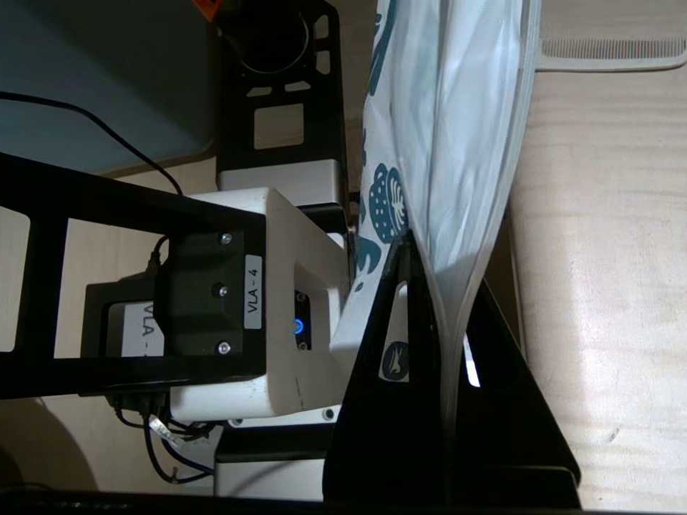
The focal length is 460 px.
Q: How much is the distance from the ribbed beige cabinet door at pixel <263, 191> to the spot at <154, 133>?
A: This image doesn't seem to have a ribbed beige cabinet door in it.
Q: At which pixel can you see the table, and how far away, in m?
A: <680, 286>, 0.27 m
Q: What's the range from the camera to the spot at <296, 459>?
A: I'd estimate 0.45 m.
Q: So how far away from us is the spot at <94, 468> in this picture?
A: It's about 1.23 m away.
